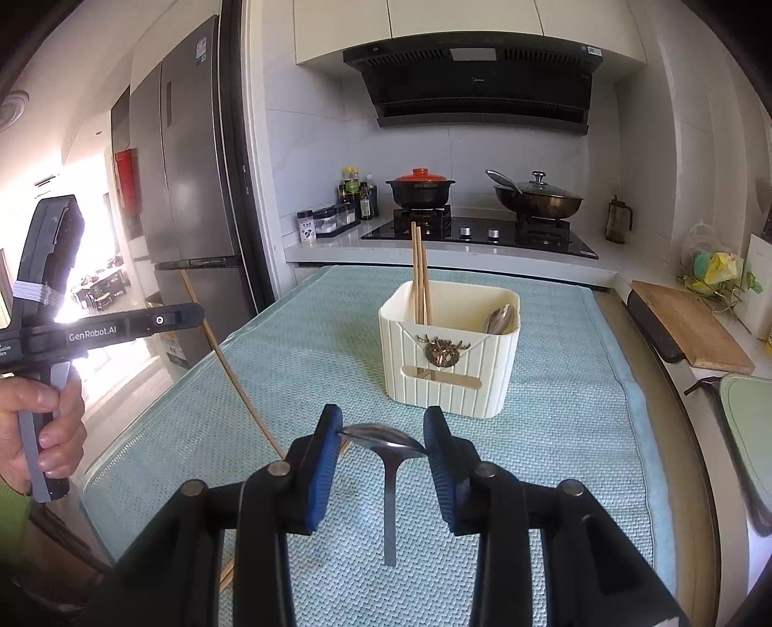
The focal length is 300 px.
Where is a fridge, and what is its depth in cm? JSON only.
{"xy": [186, 114], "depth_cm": 71.5}
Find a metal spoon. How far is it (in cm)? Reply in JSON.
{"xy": [392, 445], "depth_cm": 11.3}
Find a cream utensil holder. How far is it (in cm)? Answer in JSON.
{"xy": [470, 388], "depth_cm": 33.1}
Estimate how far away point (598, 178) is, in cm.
87.7
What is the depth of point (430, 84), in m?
0.818
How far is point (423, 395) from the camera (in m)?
0.364
